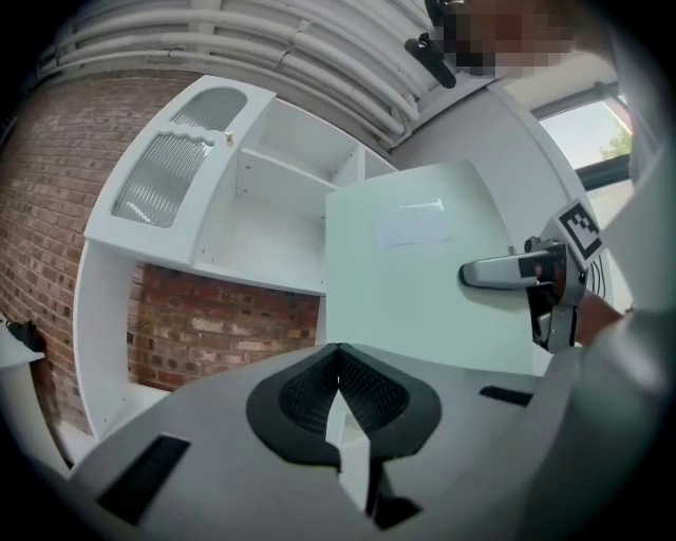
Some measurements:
I'm trying to figure out if pixel <383, 144> or the brick wall at <223, 329> is closer to the camera. Which? Use a full sentence.

Looking at pixel <383, 144> and the brick wall at <223, 329>, the camera sits closer to the brick wall at <223, 329>.

Which is the more faraway one, pixel <278, 354> or pixel <424, 140>? Use a full sentence.

Ranking pixel <278, 354> and pixel <424, 140> by depth, the farther comes out as pixel <424, 140>.

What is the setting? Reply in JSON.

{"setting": "indoor room", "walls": ["brick", "plain white or grey"], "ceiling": "white with exposed pipes"}

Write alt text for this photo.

A fisheye view past a gripper shows a pale green sheet being held in front of a white cabinet in a room with a brick wall.

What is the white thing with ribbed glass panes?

It is a white cabinet with a glass-paned door and open shelves.

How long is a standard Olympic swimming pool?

An Olympic swimming pool is 50 metres long.

Calculate the distance from the brick wall at <223, 329> to pixel <241, 239>. Use a full sentence.

A straight line from the brick wall at <223, 329> to pixel <241, 239> would be 34.3 centimetres long.

Pixel <383, 144> and pixel <350, 244>: distance? Use a full sentence.

A straight line from pixel <383, 144> to pixel <350, 244> would be 154.7 centimetres long.

